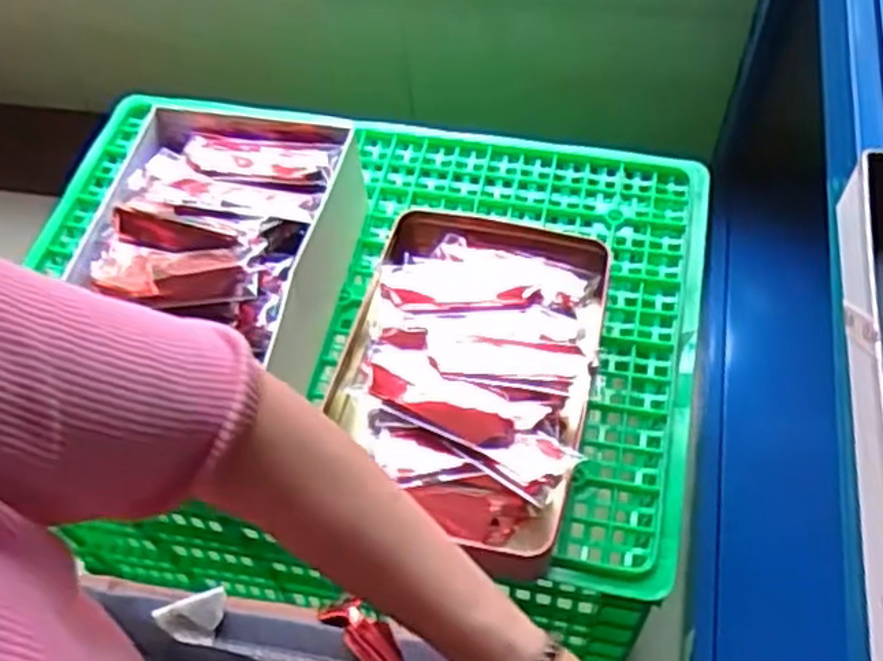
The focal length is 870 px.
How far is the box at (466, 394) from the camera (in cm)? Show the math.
Edges: (568, 234), (496, 577)
Real span ≈ 29.7 cm
Apparent span = √((568 − 496)² + (577 − 234)²) = 350 px
Depth = focal length × real span / apparent span = 870 × 29.7 / 350 = 73.8 cm
